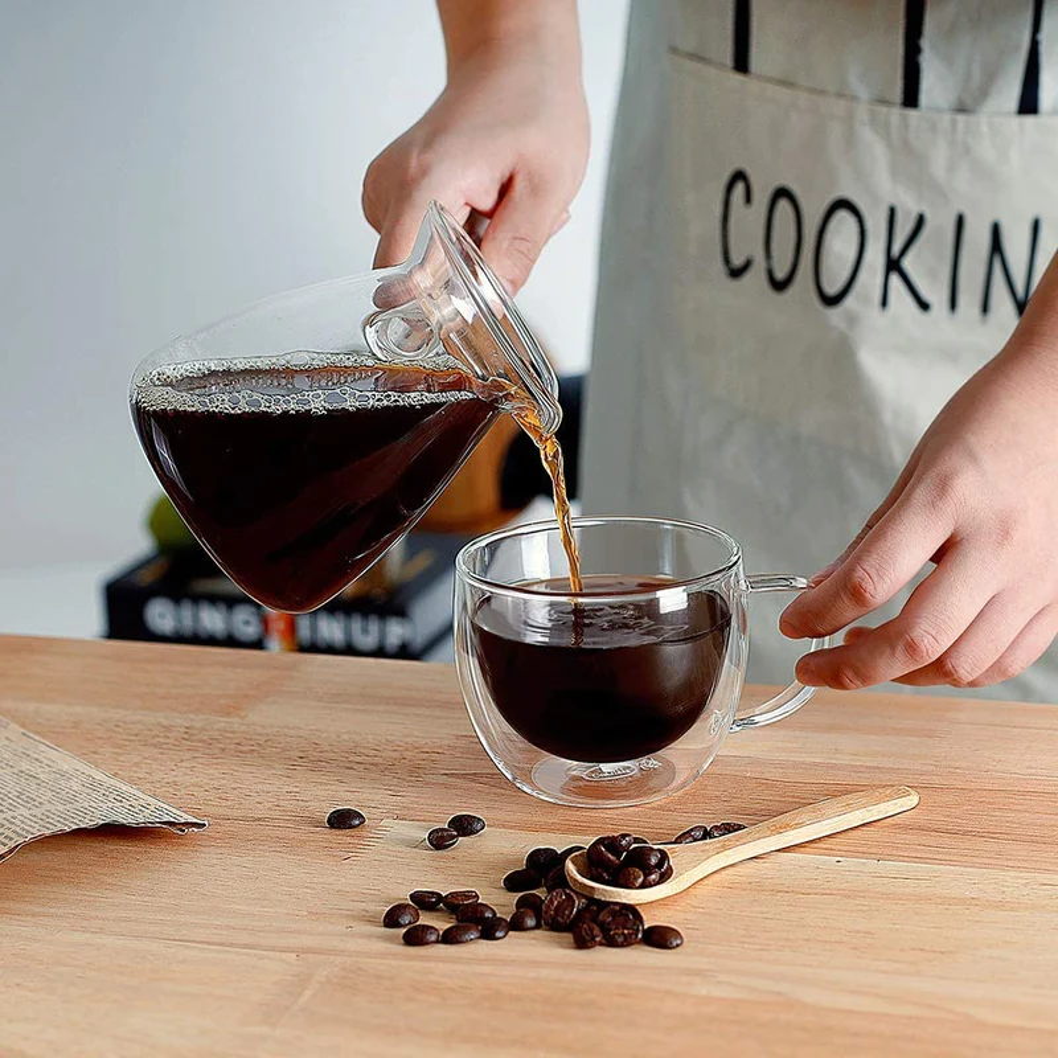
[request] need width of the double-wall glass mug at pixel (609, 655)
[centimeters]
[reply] 9.6 cm
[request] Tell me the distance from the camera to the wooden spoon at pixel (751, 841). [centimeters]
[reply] 74.6 cm
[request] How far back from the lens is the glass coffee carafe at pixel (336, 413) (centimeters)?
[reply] 74.8 cm
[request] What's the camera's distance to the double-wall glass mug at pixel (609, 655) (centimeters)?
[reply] 75.9 cm
